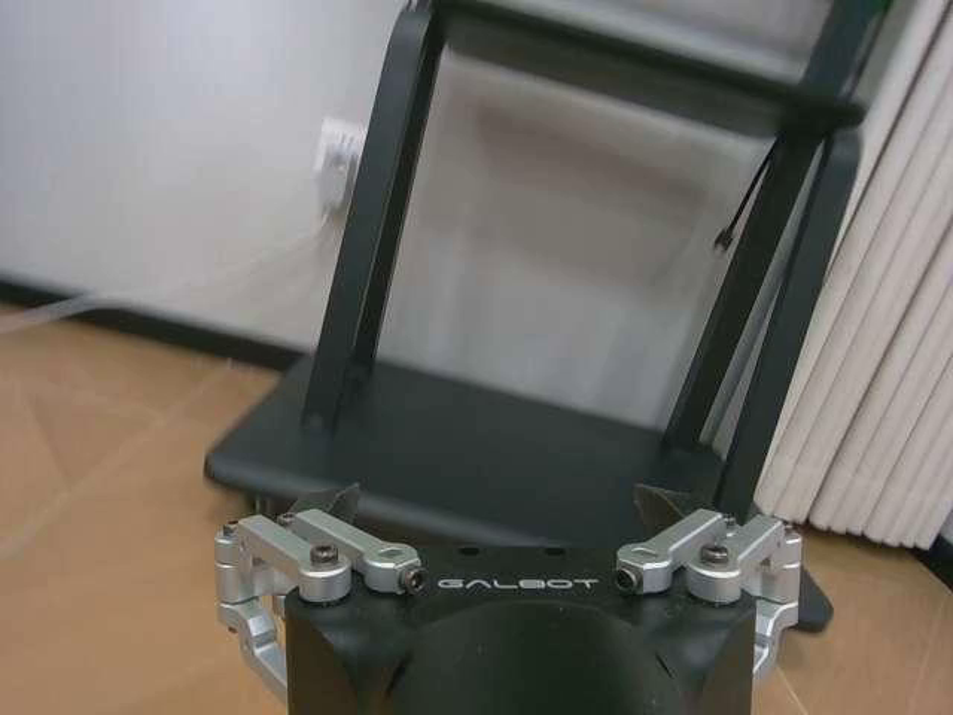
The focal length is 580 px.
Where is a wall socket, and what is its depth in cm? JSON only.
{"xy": [343, 137], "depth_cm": 90.2}
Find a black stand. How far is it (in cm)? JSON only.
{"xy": [454, 461], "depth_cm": 73.4}
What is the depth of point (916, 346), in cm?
84.5
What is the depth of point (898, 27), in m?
0.77
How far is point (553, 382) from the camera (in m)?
1.04
